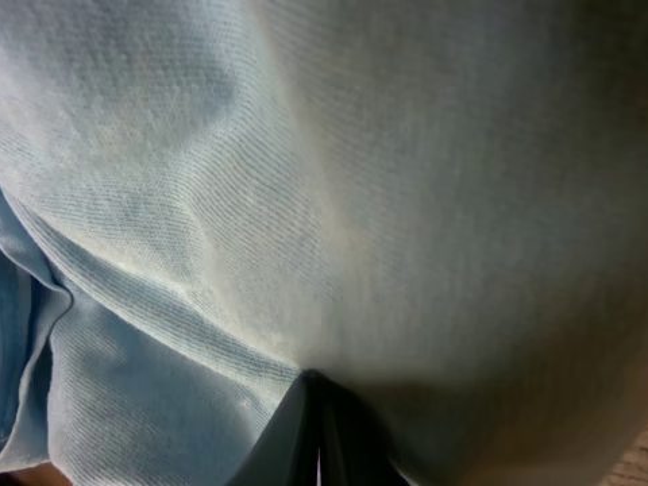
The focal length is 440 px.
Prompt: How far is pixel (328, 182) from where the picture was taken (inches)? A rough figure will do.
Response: Depth: 3 inches.

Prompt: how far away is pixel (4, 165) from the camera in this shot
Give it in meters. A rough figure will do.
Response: 0.14 meters.

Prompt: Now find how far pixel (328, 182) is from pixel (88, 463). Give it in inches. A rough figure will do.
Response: The distance is about 5 inches.

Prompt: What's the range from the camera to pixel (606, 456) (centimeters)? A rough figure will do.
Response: Looks like 9 centimeters.

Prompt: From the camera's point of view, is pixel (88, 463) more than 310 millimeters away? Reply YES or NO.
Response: NO

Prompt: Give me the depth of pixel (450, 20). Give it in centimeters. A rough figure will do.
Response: About 6 centimeters.

